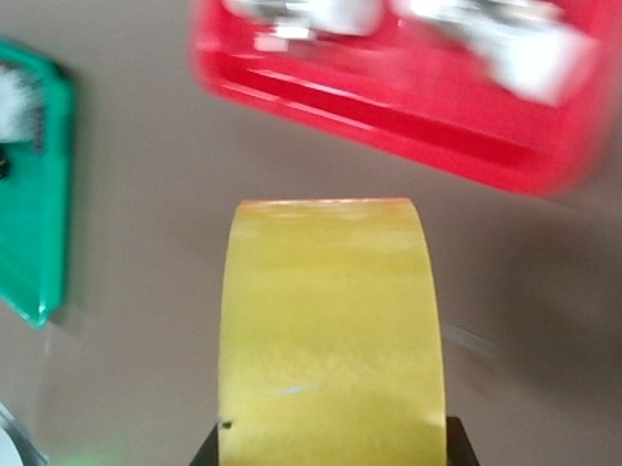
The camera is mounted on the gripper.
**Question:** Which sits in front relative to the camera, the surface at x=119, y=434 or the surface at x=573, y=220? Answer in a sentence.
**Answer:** It looks like the surface at x=573, y=220 is nearer.

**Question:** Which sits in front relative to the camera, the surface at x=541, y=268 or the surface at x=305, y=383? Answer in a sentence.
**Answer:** It looks like the surface at x=305, y=383 is nearer.

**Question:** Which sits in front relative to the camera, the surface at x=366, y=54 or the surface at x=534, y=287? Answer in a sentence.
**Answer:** It looks like the surface at x=534, y=287 is nearer.

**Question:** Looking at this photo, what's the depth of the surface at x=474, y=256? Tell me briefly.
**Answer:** Depth: 382 millimetres.

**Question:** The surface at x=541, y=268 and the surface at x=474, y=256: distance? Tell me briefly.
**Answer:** Approximately 46 millimetres.

